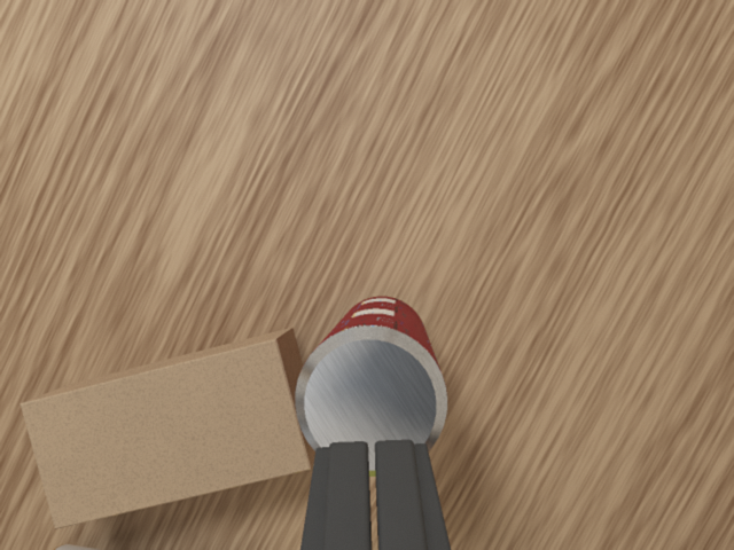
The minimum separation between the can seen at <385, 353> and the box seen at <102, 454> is 2.4 centimetres.
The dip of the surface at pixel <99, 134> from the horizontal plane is 0°.
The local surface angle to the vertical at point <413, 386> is 90°.
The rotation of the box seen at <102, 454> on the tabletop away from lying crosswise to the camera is 15°.
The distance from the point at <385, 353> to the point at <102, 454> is 19.5 centimetres.
